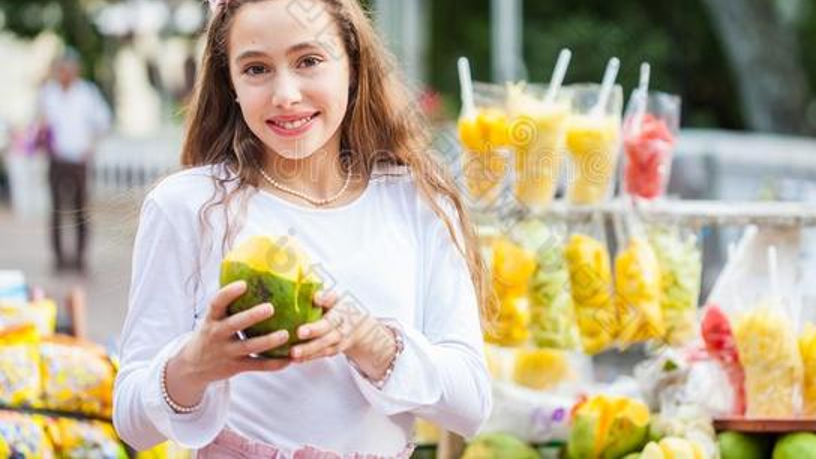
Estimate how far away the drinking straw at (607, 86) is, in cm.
399.8
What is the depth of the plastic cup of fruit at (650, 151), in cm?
404.7
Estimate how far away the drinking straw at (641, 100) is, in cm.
408.2
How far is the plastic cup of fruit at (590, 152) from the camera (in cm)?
397.9
